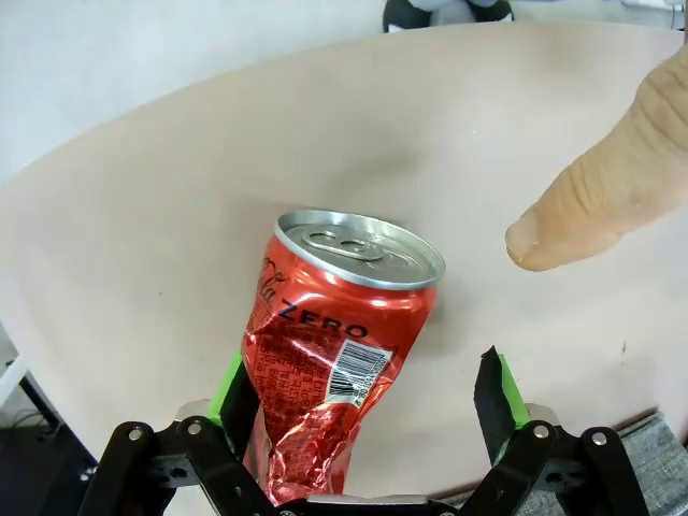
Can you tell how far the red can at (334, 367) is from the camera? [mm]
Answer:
Looks like 112 mm.
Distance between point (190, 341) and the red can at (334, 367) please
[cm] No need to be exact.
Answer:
~7 cm
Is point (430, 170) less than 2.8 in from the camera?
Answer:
No.
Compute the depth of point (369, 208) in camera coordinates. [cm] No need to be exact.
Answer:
I'd say 15 cm.
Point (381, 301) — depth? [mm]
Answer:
I'd say 108 mm.
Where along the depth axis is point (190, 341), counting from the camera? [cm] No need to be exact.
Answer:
I'd say 15 cm.
